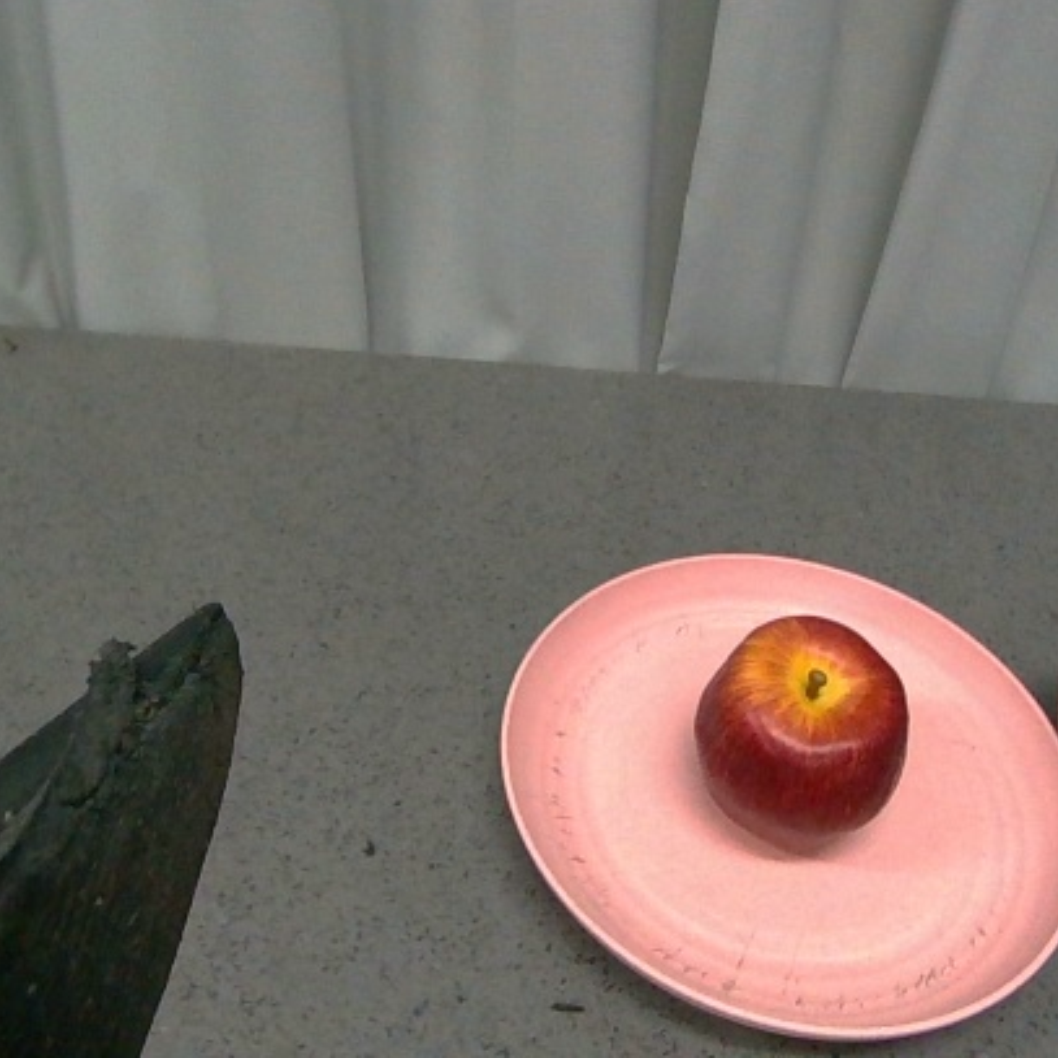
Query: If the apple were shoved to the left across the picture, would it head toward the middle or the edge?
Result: The middle
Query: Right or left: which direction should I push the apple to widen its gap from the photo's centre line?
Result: Right
